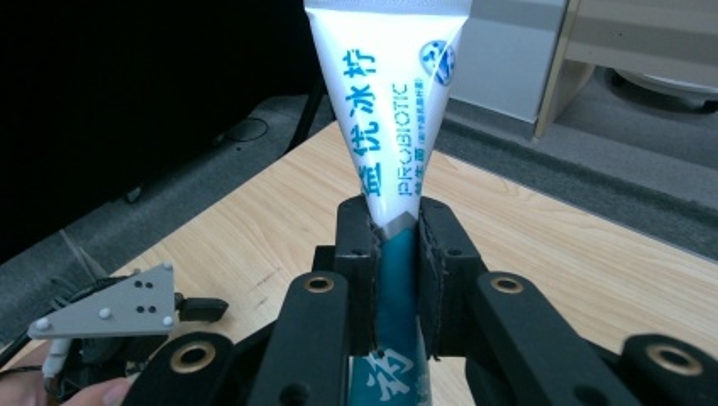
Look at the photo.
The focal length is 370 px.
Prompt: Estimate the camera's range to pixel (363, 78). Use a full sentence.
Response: In this image, the depth of pixel (363, 78) is roughly 8.4 centimeters.

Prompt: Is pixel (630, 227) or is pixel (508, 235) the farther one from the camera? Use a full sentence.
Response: Measured from the camera, the farther of pixel (630, 227) and pixel (508, 235) is pixel (630, 227).

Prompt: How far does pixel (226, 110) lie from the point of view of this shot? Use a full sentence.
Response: Measured from the camera, pixel (226, 110) is 147.7 centimeters away.

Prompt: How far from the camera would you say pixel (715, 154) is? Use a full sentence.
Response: In this image, the depth of pixel (715, 154) is roughly 123.0 centimeters.

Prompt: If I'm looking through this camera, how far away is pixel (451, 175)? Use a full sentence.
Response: In this image, the depth of pixel (451, 175) is roughly 46.3 centimeters.

